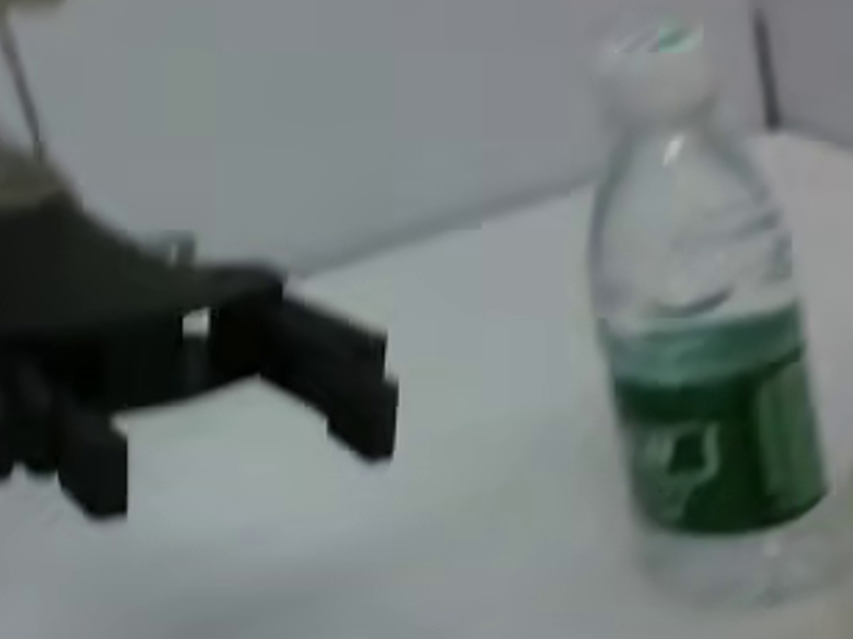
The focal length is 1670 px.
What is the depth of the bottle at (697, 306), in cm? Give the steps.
Actual size ≈ 17.9 cm
Endpoints: (649, 30), (749, 603)
Size in pixels = √((749 - 649)² + (603 - 30)²) = 582 px
Depth = focal length × actual size / size in pixels = 1670 × 17.9 / 582 = 51.4 cm
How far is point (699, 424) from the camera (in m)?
0.496
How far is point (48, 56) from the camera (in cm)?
86.1
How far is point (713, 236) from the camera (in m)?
0.483
